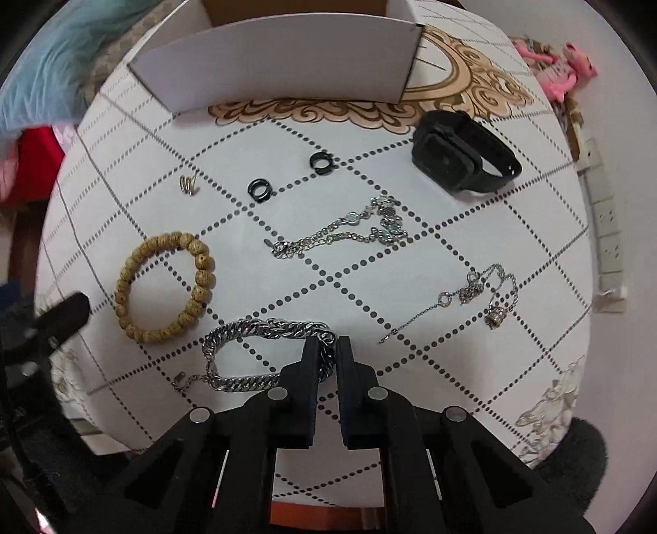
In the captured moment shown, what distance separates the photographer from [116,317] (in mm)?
130

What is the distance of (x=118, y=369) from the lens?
12.7 cm

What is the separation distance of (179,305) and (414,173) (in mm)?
157

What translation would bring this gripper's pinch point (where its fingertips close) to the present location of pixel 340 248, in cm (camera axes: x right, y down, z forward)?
(0.6, -5.2, 0.1)

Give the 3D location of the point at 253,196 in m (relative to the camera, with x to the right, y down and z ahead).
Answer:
(-0.041, -0.046, 0.132)

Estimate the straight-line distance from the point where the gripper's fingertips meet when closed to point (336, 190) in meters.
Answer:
0.09

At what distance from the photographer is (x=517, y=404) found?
0.12 metres

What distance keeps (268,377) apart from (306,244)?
7.3 centimetres

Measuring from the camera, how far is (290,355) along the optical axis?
12.6 centimetres

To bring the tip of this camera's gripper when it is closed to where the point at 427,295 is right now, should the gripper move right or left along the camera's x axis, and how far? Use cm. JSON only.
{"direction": "right", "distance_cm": 5.2}

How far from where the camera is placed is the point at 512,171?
0.395ft

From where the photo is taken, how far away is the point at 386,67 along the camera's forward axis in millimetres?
107

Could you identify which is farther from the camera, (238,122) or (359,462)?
(238,122)

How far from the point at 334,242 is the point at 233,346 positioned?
78 millimetres

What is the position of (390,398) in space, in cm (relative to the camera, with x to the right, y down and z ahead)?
(2.1, 3.9, 7.5)

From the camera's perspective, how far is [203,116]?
0.14 metres

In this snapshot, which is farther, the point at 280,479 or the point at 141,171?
the point at 141,171

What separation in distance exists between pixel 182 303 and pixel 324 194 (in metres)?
0.10

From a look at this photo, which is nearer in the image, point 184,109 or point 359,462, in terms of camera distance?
point 359,462

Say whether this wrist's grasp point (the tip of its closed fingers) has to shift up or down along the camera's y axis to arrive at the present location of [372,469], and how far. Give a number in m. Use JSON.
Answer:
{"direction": "down", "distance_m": 0.078}

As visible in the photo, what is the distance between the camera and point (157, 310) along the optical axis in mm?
130

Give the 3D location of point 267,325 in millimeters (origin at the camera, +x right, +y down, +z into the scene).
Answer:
(-31, 24, 127)

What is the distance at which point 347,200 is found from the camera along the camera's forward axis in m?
0.13

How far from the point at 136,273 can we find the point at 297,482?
0.17m

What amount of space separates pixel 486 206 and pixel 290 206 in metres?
0.12
